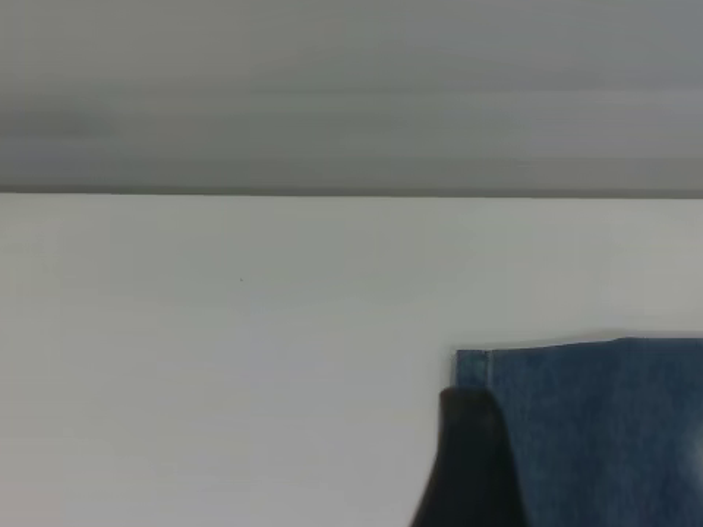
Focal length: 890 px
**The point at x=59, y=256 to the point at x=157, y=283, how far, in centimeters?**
5.8 cm.

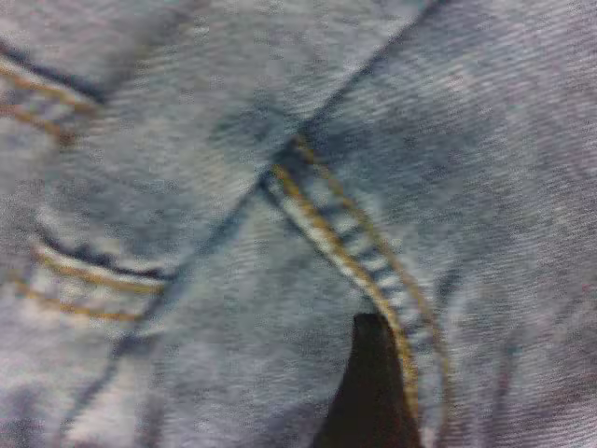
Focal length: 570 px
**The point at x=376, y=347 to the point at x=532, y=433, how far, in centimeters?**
4.6 cm.

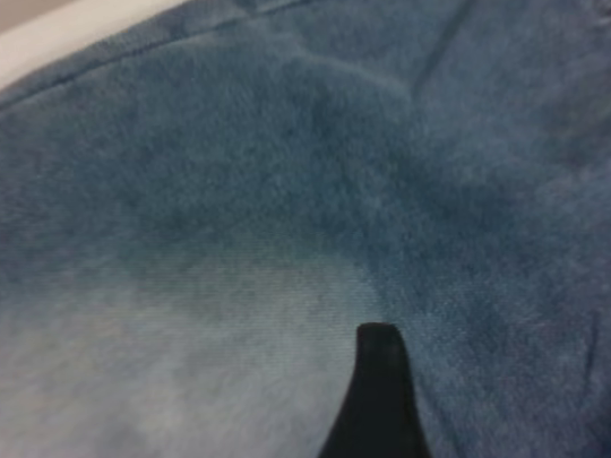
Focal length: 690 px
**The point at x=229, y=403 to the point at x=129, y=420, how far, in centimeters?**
3.0 cm.

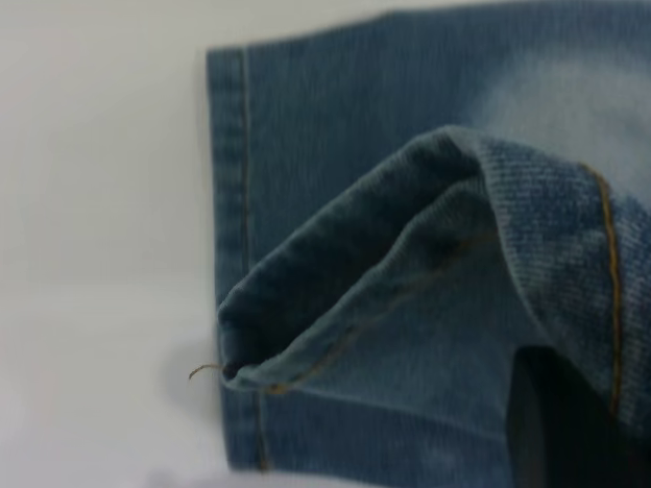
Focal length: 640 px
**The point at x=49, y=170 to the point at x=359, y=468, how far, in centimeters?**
18.6 cm.

